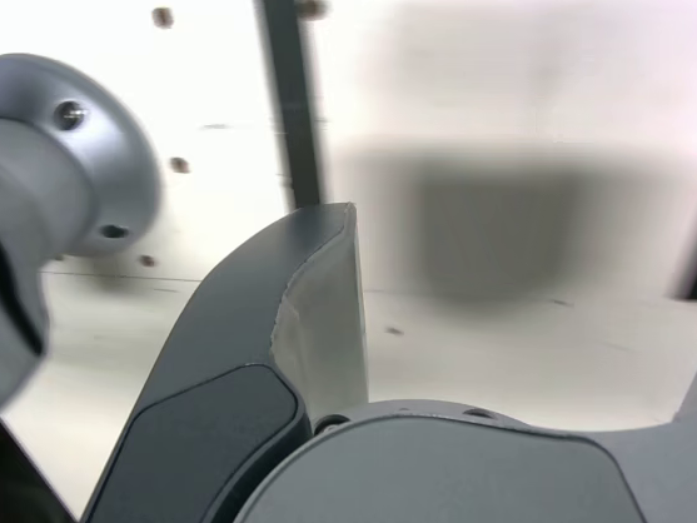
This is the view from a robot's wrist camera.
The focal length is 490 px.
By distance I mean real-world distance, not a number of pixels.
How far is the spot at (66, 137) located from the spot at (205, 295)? 177 mm
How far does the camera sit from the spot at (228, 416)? 69 mm
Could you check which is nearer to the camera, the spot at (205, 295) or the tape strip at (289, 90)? The spot at (205, 295)
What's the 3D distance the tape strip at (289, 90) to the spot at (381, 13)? 50 mm
